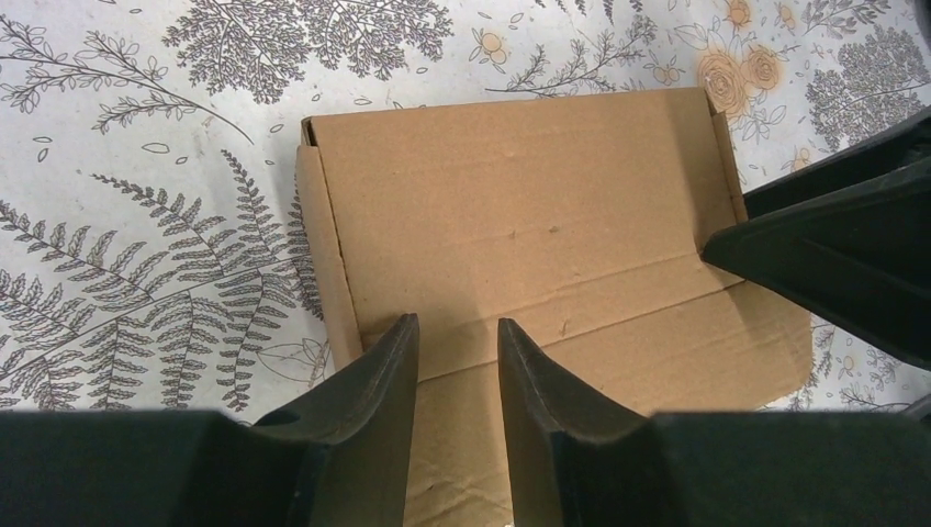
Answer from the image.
(1) Should the end effector go left or right so it's aligned with the box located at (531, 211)?
1. left
2. right
Solution: 2
